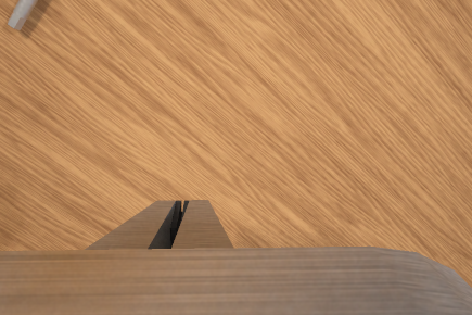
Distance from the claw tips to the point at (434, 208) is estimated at 0.293 m.
